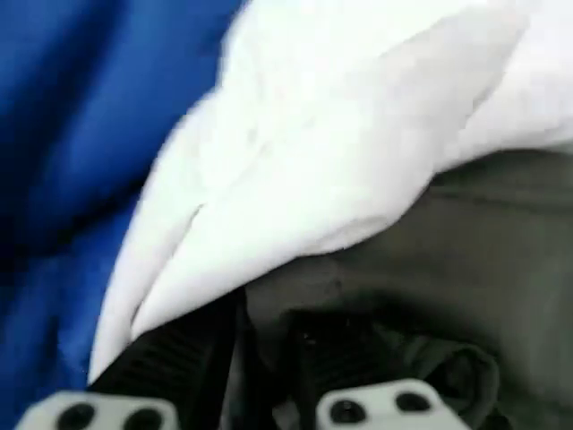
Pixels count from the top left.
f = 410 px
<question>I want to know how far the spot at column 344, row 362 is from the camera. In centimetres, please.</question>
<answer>8.8 cm.</answer>
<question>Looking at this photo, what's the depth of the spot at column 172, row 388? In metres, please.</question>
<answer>0.080 m.</answer>
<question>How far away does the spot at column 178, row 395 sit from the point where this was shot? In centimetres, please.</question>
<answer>7.9 cm.</answer>
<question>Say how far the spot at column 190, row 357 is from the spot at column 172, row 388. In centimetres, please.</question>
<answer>1.0 cm.</answer>
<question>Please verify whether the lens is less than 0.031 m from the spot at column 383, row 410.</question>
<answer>Nope.</answer>
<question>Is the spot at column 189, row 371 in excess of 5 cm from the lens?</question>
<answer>Yep.</answer>
